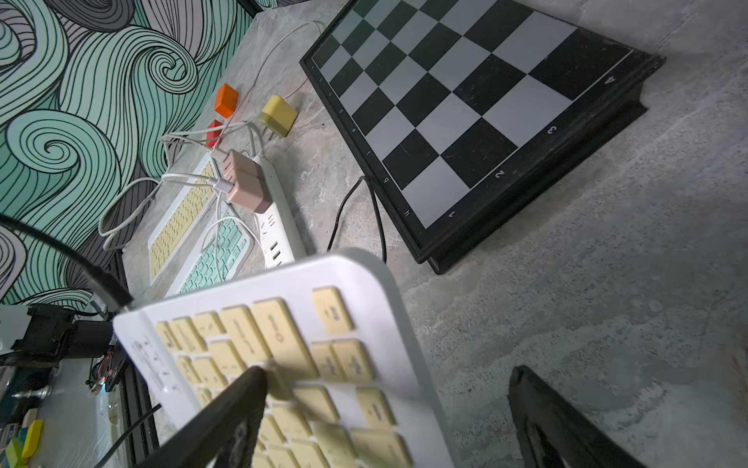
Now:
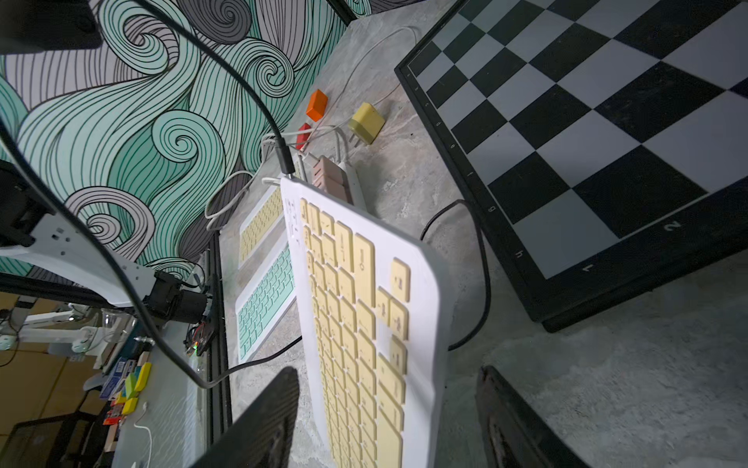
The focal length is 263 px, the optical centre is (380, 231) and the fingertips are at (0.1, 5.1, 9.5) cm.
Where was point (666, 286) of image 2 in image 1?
[508, 222]
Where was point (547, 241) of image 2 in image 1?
[425, 198]
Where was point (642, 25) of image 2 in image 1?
[480, 25]
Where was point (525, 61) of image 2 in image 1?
[405, 53]
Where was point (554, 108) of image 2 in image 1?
[426, 92]
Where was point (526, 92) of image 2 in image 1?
[407, 80]
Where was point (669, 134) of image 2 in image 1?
[496, 107]
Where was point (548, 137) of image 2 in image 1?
[423, 116]
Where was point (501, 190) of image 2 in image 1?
[392, 163]
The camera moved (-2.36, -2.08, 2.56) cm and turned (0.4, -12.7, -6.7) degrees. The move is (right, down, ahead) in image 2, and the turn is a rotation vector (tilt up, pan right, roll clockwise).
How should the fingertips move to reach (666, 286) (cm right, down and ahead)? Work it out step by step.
Same point in image 1: (508, 222)
Lens distortion: small
Corrected for the turn = (508, 222) rotated by (-0.4, 12.7, 6.7) degrees = (590, 244)
Parallax in x = 590 − 666 = -76 px
Pixels from centre = 590 − 380 = 210 px
Depth = (focal length × move right − pixels from centre × move ahead) ÷ parallax = (263 × (-2.36) − 210 × 2.56) ÷ (-76) = (-620.68 − 537.6) ÷ (-76) = -1158.28 ÷ (-76) = 15.2 cm
Right of the camera ≈ 16.6 cm
Down from the camera ≈ 3.0 cm
Offset = (right, down, depth) − fingertips = (16.6, 3.0, 15.2) − (0.1, 5.1, 9.5) = (16.5, -2.1, 5.7) cm
Between the fingers? no
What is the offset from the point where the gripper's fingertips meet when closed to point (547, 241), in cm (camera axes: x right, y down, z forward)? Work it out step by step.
Same point in image 1: (425, 198)
Lens distortion: small
Corrected for the turn = (425, 198) rotated by (-0.4, 12.7, 6.7) degrees = (492, 207)
Parallax in x = 492 − 547 = -55 px
Pixels from centre = 492 − 380 = 112 px
Depth = (focal length × move right − pixels from centre × move ahead) ÷ parallax = (263 × (-2.36) − 112 × 2.56) ÷ (-55) = (-620.68 − 286.72) ÷ (-55) = -907.4 ÷ (-55) = 16.5 cm
Right of the camera = (x − centre x) × depth ÷ focal length = (547 − 380) × 16.5 ÷ 263 = 10.5 cm
Down from the camera = (y − centre y) × depth ÷ focal length = (241 − 231) × 16.5 ÷ 263 = 0.6 cm
Offset = (right, down, depth) − fingertips = (10.5, 0.6, 16.5) − (0.1, 5.1, 9.5) = (10.4, -4.5, 7.0) cm
Between the fingers? no
